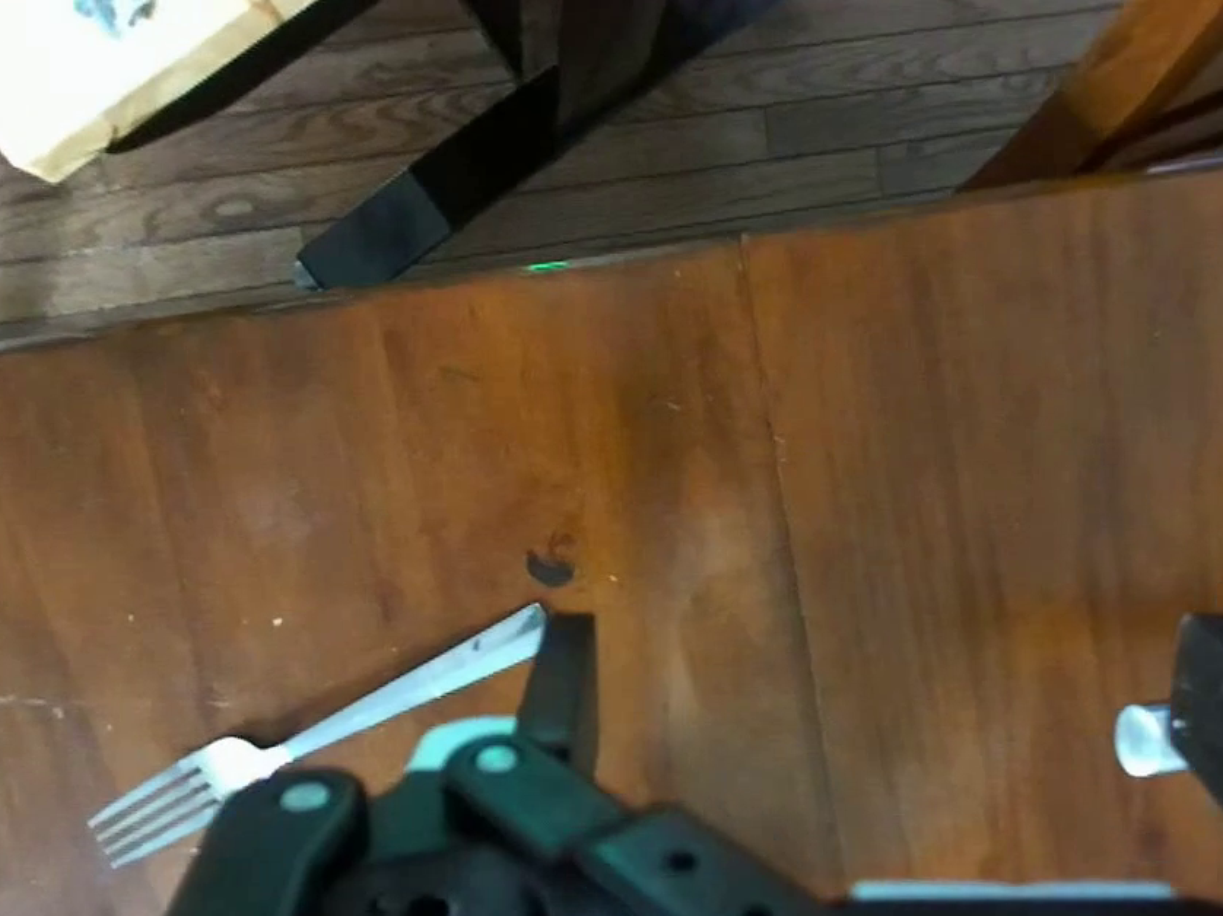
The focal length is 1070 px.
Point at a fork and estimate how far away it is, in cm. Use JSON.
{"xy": [332, 737], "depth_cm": 42.2}
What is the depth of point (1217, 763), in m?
0.147
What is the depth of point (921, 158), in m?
1.265
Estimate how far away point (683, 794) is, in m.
0.445
